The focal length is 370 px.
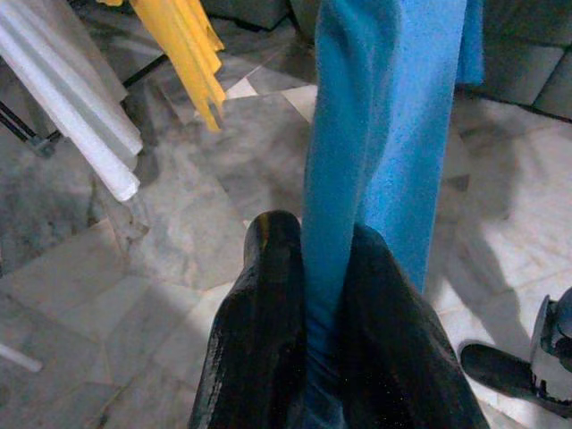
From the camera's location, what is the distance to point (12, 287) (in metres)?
0.916

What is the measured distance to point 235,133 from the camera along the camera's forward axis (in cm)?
104.8

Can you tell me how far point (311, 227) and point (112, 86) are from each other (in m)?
0.922

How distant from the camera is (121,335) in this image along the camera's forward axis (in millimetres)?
807

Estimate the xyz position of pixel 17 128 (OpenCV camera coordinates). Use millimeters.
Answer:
(-789, -256, 1041)

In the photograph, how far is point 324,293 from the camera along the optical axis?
66mm

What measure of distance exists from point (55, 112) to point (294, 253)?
29.94 inches

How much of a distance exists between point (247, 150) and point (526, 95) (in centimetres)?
71.6

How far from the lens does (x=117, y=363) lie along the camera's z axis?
77.9 centimetres

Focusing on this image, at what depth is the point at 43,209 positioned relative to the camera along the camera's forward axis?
1025 mm

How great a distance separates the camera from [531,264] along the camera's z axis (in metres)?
0.728

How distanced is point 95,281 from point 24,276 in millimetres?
209

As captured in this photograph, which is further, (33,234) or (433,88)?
(33,234)

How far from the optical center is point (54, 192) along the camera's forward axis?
3.441 ft

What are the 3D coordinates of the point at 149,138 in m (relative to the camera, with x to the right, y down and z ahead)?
(-0.423, -0.235, 1.096)

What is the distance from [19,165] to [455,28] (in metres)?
1.369

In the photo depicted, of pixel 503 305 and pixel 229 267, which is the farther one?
pixel 229 267

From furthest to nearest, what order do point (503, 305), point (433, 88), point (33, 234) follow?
point (33, 234) → point (503, 305) → point (433, 88)

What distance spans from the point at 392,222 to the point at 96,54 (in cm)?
89.0

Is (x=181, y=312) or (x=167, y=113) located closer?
(x=181, y=312)

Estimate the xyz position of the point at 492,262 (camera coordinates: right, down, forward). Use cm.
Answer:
(42.5, 9.6, 74.2)

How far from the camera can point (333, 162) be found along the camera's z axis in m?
0.064

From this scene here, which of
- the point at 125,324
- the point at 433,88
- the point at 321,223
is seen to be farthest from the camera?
the point at 125,324
